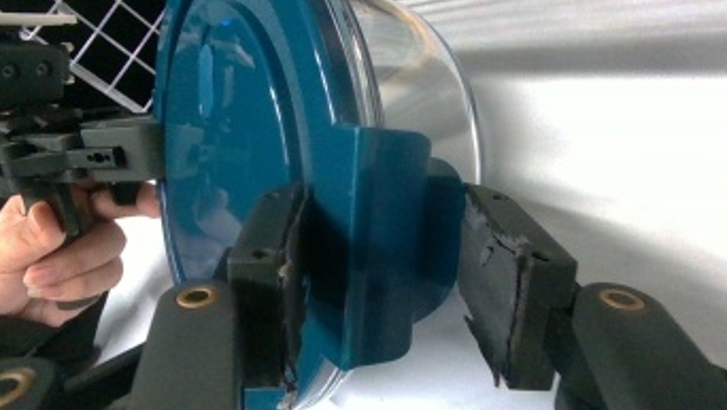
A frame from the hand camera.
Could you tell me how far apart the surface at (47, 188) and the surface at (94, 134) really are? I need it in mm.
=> 46 millimetres
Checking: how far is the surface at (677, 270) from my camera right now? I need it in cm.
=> 11.9 centimetres
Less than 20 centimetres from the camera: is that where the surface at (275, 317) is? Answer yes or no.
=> Yes
